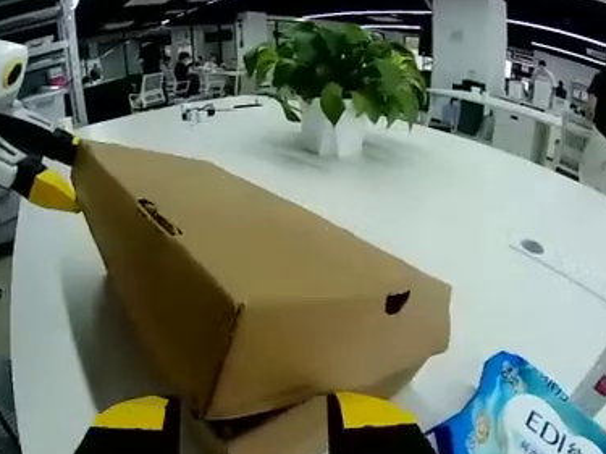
The surface at (483, 86) has a depth from the camera of 432.8 cm.
From the viewpoint of this photo, the surface at (493, 314) is 29.2 cm away.
Measured point to point, the surface at (39, 233) and the potted plant at (341, 84) are 58.0 cm apart.
The image puts the potted plant at (341, 84) at a depth of 59.8 cm.
Measured from the camera, the closer of the surface at (159, 230) and the surface at (39, 233) is the surface at (159, 230).
Measured from the camera, the surface at (186, 314) is 9.4 cm away.
From the viewpoint of this photo, the surface at (503, 323) is 27.9 cm away.
